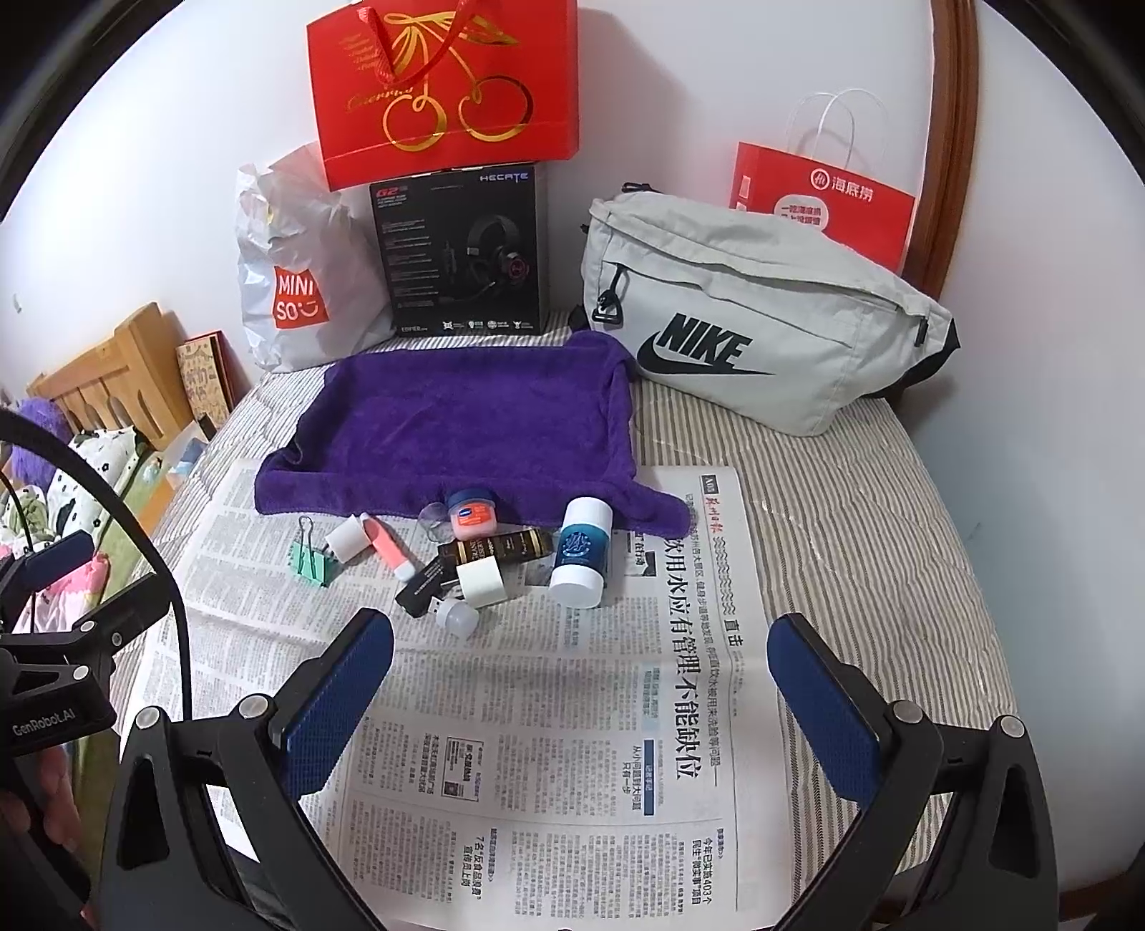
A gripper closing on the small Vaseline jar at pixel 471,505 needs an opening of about 35 mm.
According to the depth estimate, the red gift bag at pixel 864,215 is 380 mm from the camera.
